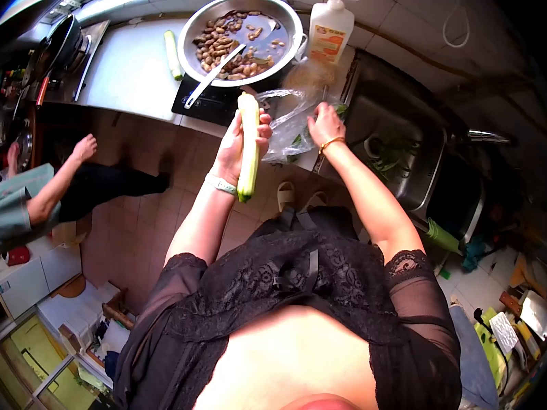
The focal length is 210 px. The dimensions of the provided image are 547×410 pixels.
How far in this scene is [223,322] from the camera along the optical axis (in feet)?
0.654

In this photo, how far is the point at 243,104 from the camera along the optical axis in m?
0.377

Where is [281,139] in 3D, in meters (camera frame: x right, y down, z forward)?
(0.025, -0.188, 0.586)

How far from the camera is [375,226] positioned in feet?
1.109

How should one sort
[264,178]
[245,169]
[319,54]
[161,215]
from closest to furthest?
[245,169] → [319,54] → [264,178] → [161,215]

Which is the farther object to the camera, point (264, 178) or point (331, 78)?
point (264, 178)

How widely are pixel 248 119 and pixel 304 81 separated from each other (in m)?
0.226

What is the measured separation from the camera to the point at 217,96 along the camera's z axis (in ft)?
1.742

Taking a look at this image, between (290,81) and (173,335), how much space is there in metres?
0.583

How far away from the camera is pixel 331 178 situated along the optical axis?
2.014 feet

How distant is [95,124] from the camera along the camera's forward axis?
42.58 inches

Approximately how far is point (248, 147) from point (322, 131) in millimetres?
184

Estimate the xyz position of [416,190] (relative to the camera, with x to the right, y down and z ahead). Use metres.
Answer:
(0.535, -0.060, 0.646)

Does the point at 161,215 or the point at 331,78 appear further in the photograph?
the point at 161,215

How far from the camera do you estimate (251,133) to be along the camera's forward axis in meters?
0.368

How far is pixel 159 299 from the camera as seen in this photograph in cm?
24.0

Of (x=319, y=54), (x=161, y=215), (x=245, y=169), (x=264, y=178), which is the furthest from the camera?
(x=161, y=215)

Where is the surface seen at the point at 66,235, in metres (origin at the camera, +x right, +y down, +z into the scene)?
(-2.072, 0.274, 1.308)

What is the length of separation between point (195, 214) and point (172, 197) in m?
1.292

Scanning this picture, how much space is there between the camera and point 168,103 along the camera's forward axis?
1.828 ft

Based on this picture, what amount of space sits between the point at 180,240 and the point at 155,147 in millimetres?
1242

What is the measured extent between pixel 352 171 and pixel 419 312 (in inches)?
11.19
